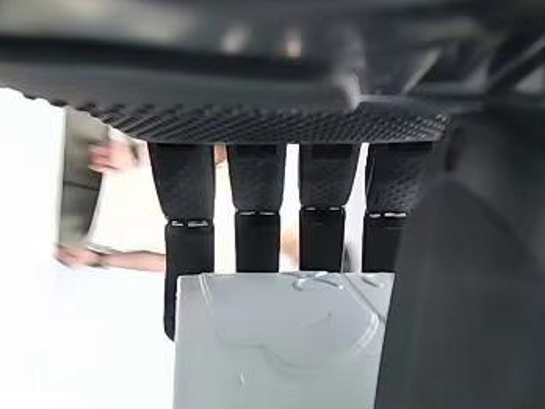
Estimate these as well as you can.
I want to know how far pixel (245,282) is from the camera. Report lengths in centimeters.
10.6
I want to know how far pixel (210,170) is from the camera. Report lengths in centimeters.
13.0
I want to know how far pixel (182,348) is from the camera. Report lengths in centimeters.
9.3
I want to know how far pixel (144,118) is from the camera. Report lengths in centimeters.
7.3
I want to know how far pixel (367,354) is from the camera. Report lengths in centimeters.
8.7
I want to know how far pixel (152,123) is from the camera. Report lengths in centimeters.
7.6
